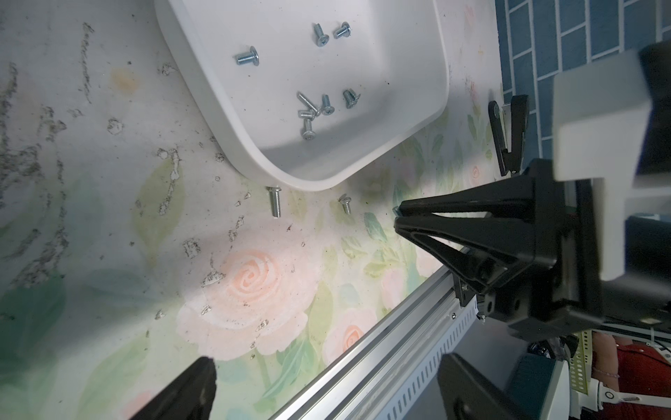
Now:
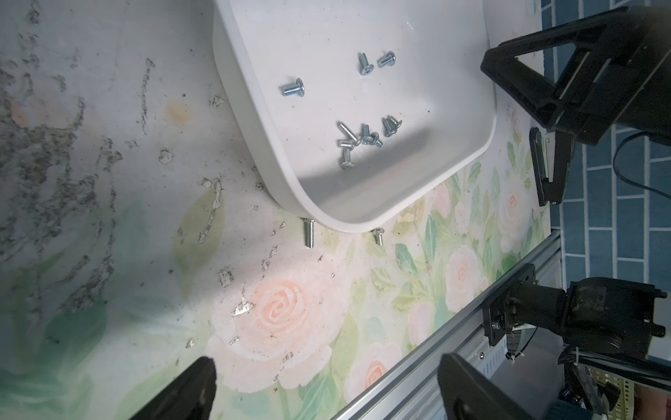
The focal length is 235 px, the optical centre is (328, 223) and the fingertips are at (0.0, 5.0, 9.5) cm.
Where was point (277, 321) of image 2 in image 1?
[249, 290]
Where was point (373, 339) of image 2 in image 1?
[348, 304]
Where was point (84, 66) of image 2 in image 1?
[12, 29]
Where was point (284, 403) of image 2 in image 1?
[263, 369]
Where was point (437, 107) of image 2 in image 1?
[394, 76]
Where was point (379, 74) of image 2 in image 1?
[336, 46]
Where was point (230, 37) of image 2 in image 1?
[172, 4]
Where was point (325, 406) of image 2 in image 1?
[305, 369]
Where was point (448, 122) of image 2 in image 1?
[406, 92]
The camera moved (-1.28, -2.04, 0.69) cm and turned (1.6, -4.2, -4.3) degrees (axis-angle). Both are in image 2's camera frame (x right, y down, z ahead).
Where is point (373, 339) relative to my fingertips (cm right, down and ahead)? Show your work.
Match in image 1: (348, 304)
Lens distortion: small, but non-square pixels can throw off triangulation
Depth ≈ 23.9 cm
Right of the camera ≈ 4.6 cm
Down from the camera ≈ 11.0 cm
From the fingertips = (right, down, depth) - fingertips = (4.6, 11.0, 23.9) - (0.0, 5.0, 9.5) = (4.6, 6.0, 14.4) cm
Between the fingers? no
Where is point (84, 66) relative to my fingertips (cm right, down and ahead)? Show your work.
Match in image 1: (12, 29)
Lens distortion: small
With the camera's turn undone = (12, 29) rotated by (-1.6, 4.2, 4.3) degrees = (75, 35)
Shift in y = 35 - 66 = -31 px
Pixels from centre = 35 - 223 = -188 px
Depth = (focal length × move down - pixels from centre × move ahead) / shift = (235 × (-2.04) - (-188) × 0.69) / (-31) = (-479.4 - (-129.72)) / (-31) = -349.68 / (-31) = 11.3 cm
Right of the camera ≈ -11.7 cm
Down from the camera ≈ -7.1 cm
From the fingertips = (right, down, depth) - fingertips = (-11.7, -7.1, 11.3) - (0.0, 5.0, 9.5) = (-11.7, -12.1, 1.8) cm
Between the fingers? no
